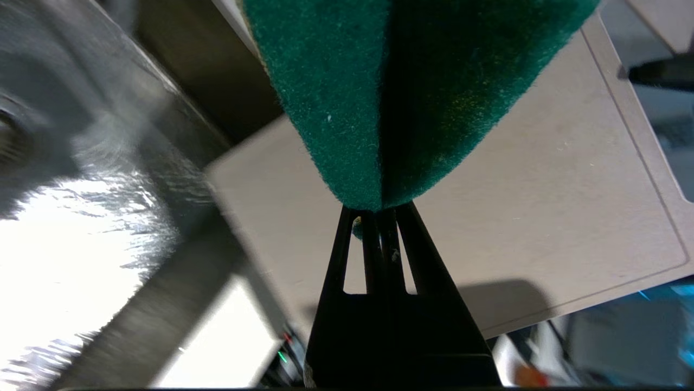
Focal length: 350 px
Prompt: Estimate the distance between the camera and the spot at x=191, y=358.
Response: Around 37.0 cm.

Prompt: is the spot at x=211, y=318 closer than 60 cm to the camera
Answer yes or no.
Response: Yes.

Prompt: Please give distance of the spot at x=211, y=318 from the spot at x=191, y=358.
Response: Around 4.3 cm.

